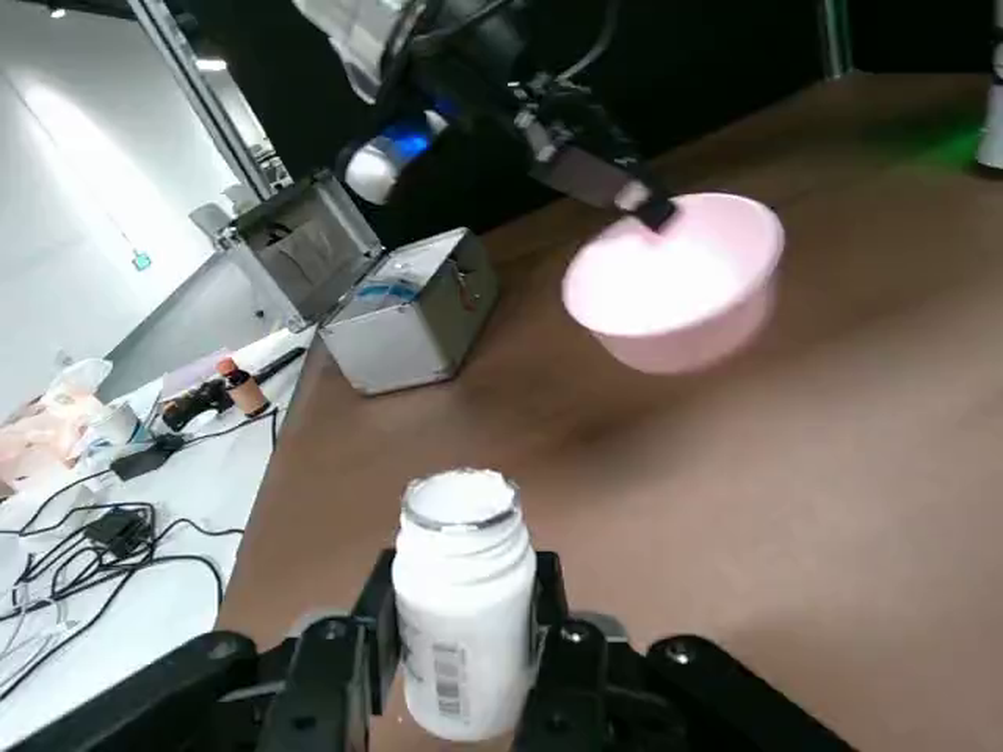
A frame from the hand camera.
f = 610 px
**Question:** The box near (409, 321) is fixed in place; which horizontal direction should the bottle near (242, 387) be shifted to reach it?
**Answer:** right

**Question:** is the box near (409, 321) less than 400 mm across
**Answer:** yep

